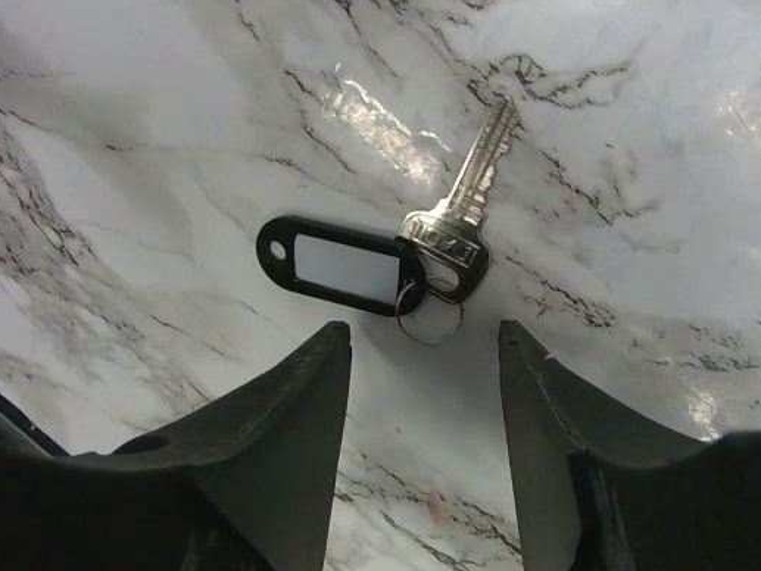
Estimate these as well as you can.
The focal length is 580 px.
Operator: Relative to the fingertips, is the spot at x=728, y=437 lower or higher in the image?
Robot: Lower.
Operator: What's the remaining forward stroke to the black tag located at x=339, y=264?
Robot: 1.9 cm.
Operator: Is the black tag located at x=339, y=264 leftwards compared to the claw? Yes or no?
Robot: Yes.
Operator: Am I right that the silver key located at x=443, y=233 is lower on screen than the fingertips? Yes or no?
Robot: No.
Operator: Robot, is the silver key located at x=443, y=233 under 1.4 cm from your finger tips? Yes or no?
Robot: No.
